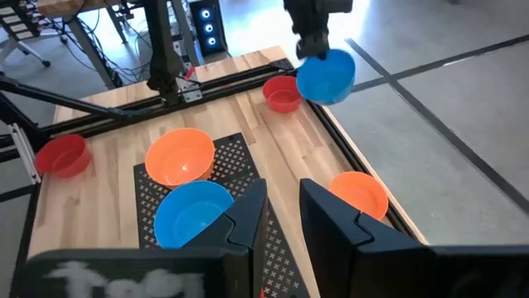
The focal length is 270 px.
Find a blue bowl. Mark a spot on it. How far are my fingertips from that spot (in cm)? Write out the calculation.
Where the fingertips would meet: pixel (289, 194), depth ≈ 10.9 cm
Blue bowl: pixel (193, 205), depth ≈ 43.0 cm
Forward = object depth − fingertip depth = 43.0 − 10.9 = 32.1 cm
Right of the fingertips ≈ -12.1 cm
Down from the fingertips ≈ 7.3 cm
Straight-line distance = √(forward² + right² + down²) = √(32.1² + (-12.1)² + 7.3²) = 35.1 cm
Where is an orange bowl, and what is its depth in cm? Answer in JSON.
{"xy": [180, 153], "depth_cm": 51.0}
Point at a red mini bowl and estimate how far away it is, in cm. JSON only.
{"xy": [63, 158], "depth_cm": 69.5}
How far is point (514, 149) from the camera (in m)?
1.608
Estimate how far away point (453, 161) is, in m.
1.589
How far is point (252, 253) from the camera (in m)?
0.062
